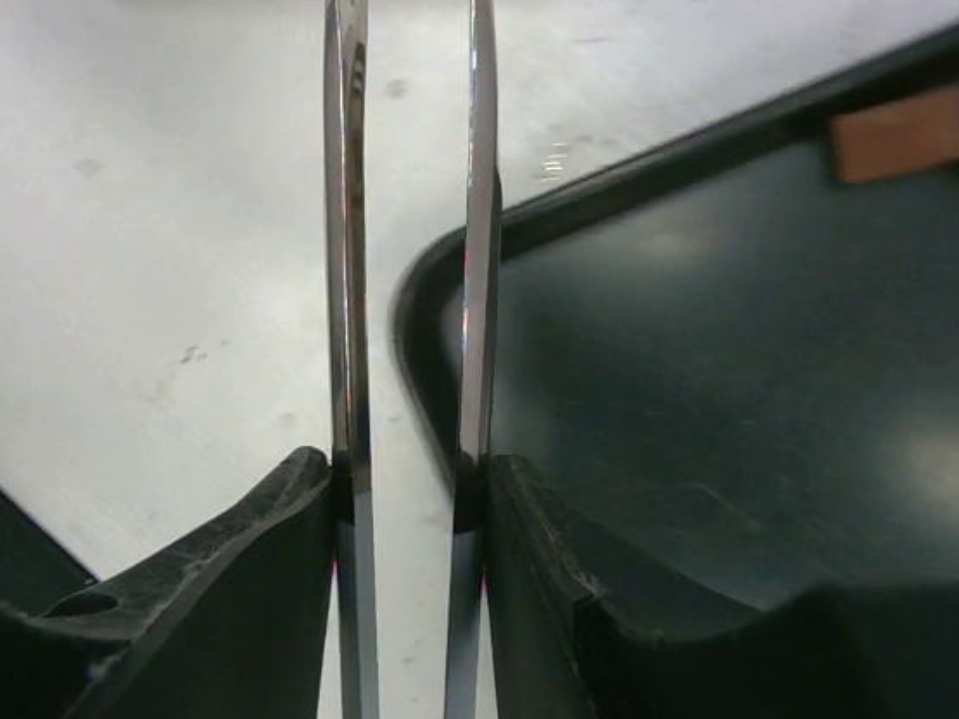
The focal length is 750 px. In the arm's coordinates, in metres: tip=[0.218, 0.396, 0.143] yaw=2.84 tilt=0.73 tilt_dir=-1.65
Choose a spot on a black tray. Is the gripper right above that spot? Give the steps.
Black tray: pixel (823, 384)
Going straight down, the gripper lands at: (482, 366)
Gap right in the picture ≈ 0.119 m
Gap up in the picture ≈ -0.004 m
Picture right, in the arm's axes = (cos(yaw), sin(yaw)) = (cos(2.84), sin(2.84)) = (-0.955, 0.297)
Picture up, in the arm's axes = (-sin(yaw), cos(yaw)) = (-0.297, -0.955)
Move = gap right * picture right + gap up * picture up = 0.119 * (-0.955, 0.297) + (-0.004) * (-0.297, -0.955) = (-0.112, 0.039) m
Goal = tip + move = (0.218, 0.396) + (-0.112, 0.039) = (0.106, 0.435) m
Length of the move = sqrt((-0.112)^2 + 0.039^2) = 0.119 m
Lined up (within 0.02 m)? 0.119 >= 0.02, so no
